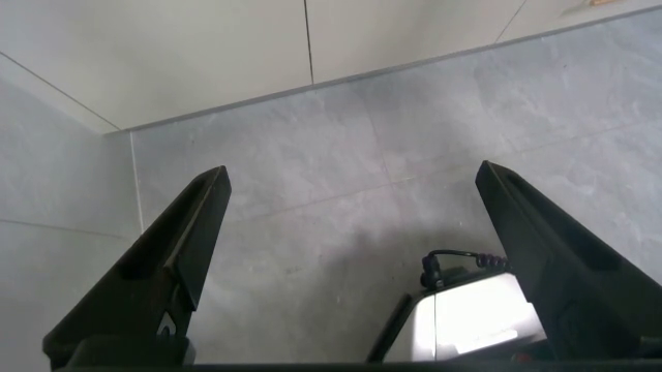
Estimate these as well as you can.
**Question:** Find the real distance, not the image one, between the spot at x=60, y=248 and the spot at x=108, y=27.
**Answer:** Approximately 31.5 cm

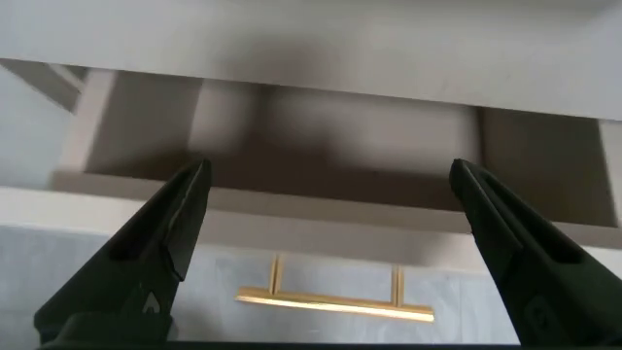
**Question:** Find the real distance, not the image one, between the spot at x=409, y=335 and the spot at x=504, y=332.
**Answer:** Approximately 18.7 cm

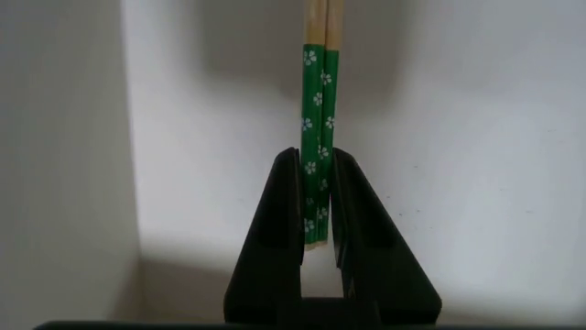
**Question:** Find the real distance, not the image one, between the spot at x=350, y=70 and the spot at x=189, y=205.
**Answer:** Approximately 12.2 cm

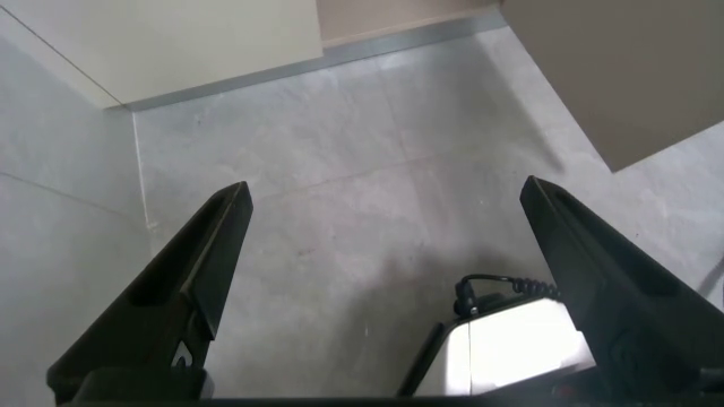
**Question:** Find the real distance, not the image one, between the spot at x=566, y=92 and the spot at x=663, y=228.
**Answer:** Approximately 38.3 cm

